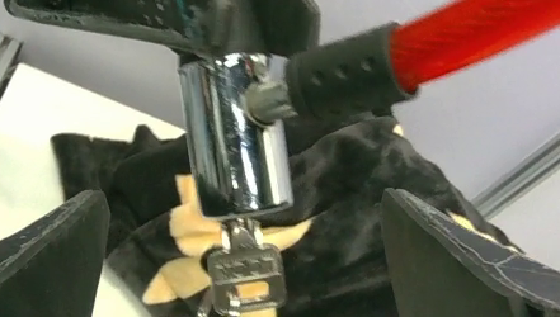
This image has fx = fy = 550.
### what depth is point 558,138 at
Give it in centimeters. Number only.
81

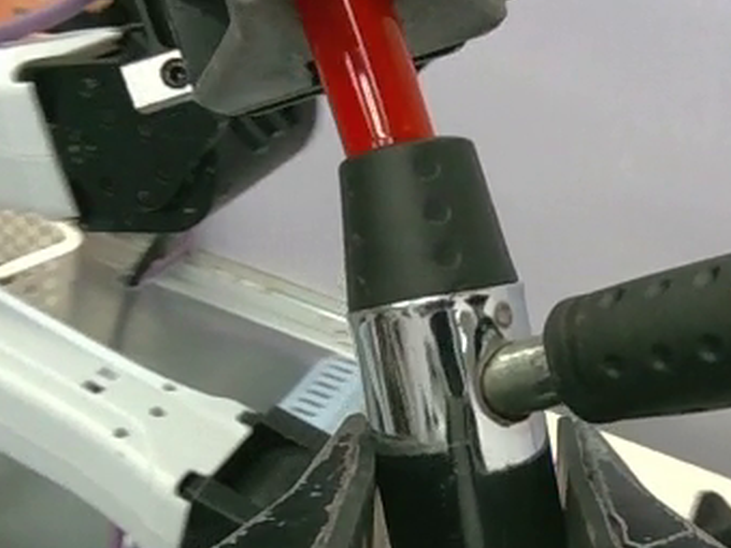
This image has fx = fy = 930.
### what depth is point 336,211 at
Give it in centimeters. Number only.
72

